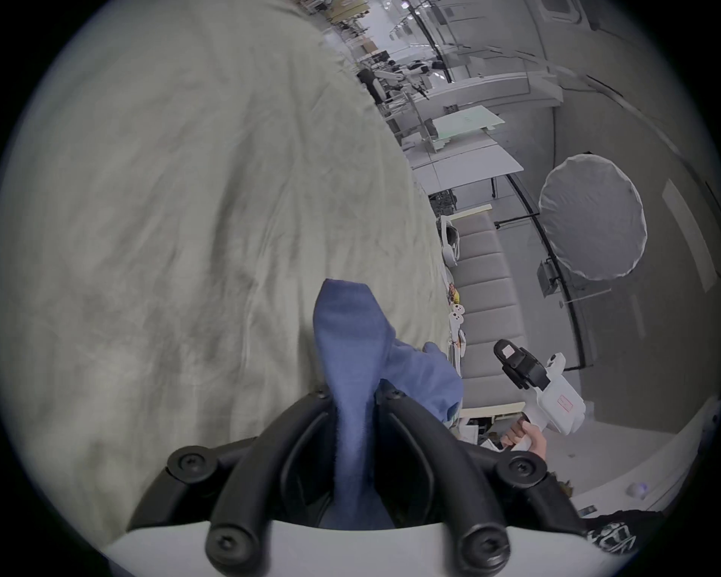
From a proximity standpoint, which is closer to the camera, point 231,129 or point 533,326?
point 231,129

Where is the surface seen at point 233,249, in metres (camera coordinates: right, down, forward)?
(-0.095, -0.029, 0.141)

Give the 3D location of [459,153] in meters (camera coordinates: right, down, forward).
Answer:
(1.610, -2.193, 2.808)

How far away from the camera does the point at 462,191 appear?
7149 millimetres

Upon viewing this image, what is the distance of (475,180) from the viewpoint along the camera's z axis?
91.29 inches

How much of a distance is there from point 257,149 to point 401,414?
238 mm

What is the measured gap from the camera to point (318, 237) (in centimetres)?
23.2

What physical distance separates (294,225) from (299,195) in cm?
4.1

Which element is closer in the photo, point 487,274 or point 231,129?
point 231,129

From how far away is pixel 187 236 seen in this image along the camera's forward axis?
109 millimetres

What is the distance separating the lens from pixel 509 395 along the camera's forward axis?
72.2 cm

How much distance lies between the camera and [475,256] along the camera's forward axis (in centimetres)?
108.2

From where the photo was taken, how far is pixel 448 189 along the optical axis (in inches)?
99.42

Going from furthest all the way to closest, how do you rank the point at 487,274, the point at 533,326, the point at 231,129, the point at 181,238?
the point at 533,326
the point at 487,274
the point at 231,129
the point at 181,238

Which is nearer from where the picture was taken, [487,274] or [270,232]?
[270,232]

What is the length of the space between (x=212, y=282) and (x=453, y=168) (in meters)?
3.462

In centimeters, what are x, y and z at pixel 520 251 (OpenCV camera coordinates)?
(531.6, -123.2, 579.8)

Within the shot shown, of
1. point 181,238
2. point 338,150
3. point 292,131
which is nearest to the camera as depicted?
point 181,238

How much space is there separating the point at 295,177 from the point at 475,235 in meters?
1.195

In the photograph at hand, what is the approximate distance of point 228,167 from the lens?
0.454ft

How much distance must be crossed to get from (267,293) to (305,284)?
1.79 inches

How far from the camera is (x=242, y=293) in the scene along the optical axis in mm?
143

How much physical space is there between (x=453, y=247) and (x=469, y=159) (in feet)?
8.458
